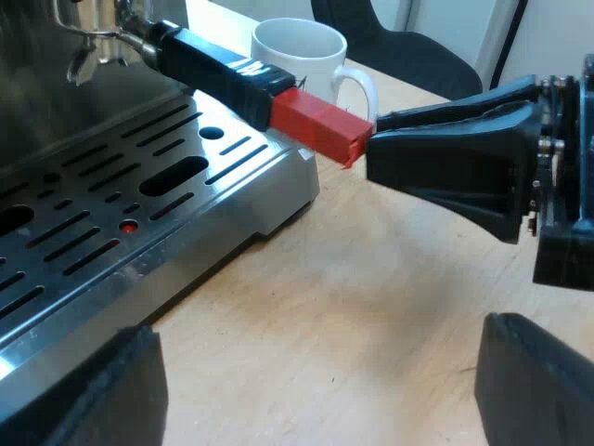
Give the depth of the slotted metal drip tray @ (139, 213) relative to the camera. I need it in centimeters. 34.4 cm
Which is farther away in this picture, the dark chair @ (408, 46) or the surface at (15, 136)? The dark chair @ (408, 46)
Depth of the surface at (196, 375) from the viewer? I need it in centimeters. 32.9 cm
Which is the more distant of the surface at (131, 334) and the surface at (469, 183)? The surface at (469, 183)
